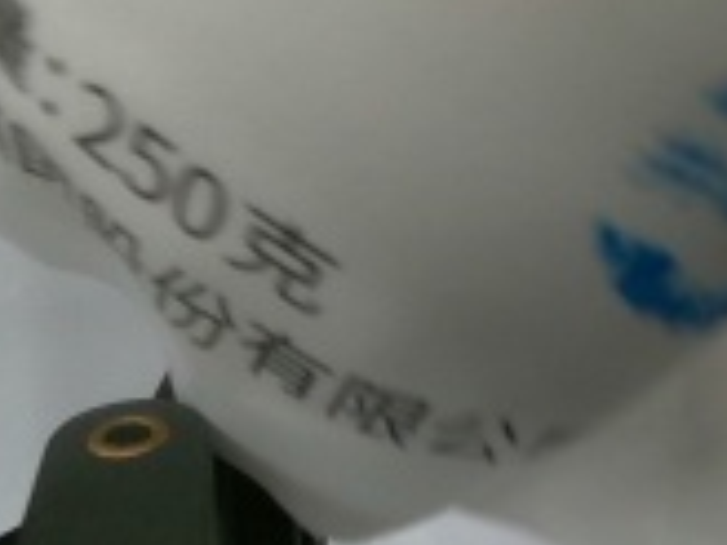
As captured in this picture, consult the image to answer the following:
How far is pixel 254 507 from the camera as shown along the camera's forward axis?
7.6cm

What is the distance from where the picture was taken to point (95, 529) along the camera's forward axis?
64 mm

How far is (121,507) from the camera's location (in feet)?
0.216

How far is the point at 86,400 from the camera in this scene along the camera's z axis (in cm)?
19.0

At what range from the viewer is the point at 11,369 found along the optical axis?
7.87 inches

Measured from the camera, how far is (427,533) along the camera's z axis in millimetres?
158

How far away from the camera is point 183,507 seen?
6.6 centimetres

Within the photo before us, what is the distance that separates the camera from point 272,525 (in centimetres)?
7.6

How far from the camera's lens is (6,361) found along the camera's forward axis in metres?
0.202
